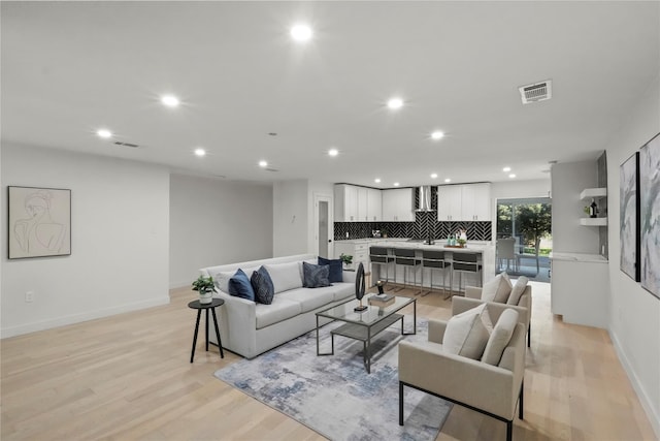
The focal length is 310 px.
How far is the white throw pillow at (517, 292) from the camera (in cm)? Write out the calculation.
Edge pixels: (524, 276), (511, 305)
Real span ≈ 31.3 cm
Span in the image = √((524 - 511)² + (305 - 276)²) = 32 px
Depth = focal length × real span / span in the image = 310 × 31.3 / 32 = 303.2 cm
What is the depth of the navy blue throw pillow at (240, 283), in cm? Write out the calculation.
Edge pixels: (241, 268), (241, 298)
Real span ≈ 33.6 cm
Span in the image = 298 - 268 = 30 px
Depth = focal length × real span / span in the image = 310 × 33.6 / 30 = 347.2 cm
